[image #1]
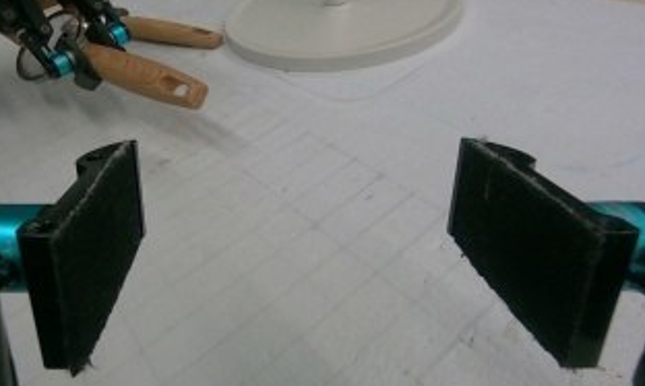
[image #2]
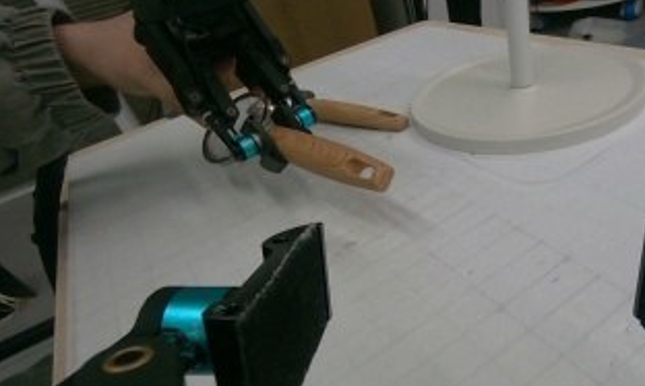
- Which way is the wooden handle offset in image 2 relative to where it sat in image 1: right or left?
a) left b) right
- b
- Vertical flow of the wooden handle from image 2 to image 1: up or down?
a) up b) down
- a
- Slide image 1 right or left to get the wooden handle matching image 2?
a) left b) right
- b
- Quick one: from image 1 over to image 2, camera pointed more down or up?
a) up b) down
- a
